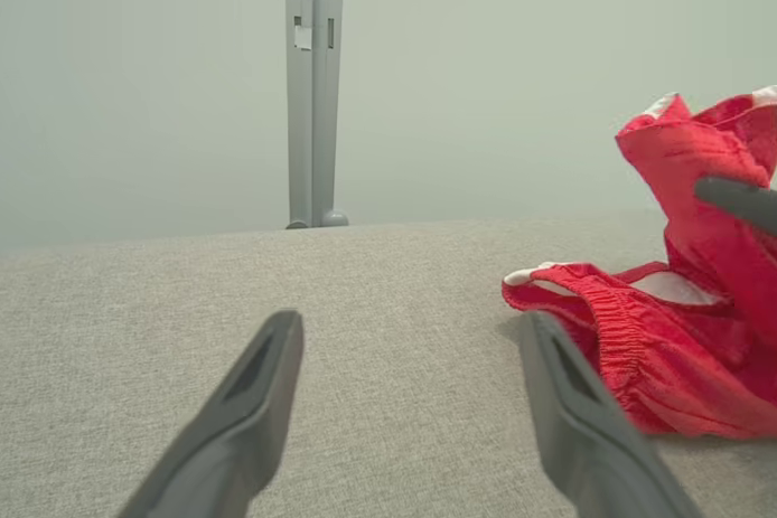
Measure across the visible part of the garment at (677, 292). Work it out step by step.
Actual size ~ 17.2 cm
Endpoints: (663, 99), (689, 435)
Size in pixels = sqrt((689 - 663)**2 + (435 - 99)**2) = 337 px
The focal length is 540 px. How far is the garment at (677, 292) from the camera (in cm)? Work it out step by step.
Depth = focal length * actual size / size in pixels = 540 * 17.2 / 337 = 27.6 cm
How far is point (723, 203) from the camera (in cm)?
25.3
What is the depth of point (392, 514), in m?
0.222
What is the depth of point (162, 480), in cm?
6.8
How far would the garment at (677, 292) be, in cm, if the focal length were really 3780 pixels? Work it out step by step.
Depth = focal length * actual size / size in pixels = 3780 * 17.2 / 337 = 192.9 cm
